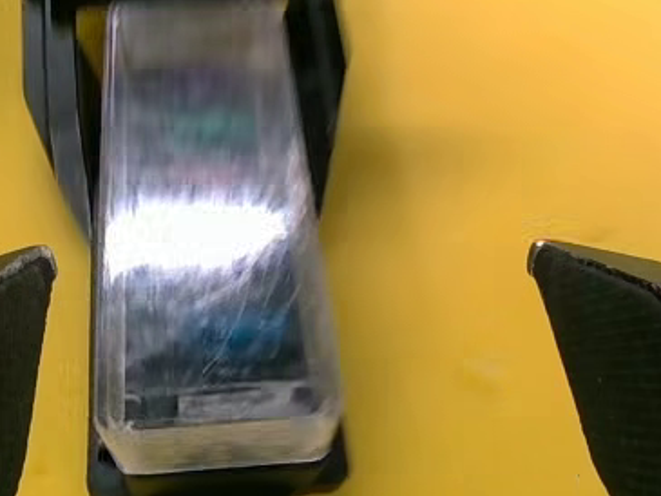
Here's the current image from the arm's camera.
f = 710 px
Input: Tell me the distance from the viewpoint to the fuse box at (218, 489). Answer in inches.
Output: 5.0
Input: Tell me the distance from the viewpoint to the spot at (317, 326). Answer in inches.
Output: 4.5
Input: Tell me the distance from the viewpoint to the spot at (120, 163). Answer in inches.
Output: 5.1
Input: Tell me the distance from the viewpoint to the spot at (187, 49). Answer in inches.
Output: 5.6
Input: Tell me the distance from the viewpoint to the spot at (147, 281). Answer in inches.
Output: 4.6
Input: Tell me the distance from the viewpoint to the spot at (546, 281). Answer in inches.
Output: 4.3
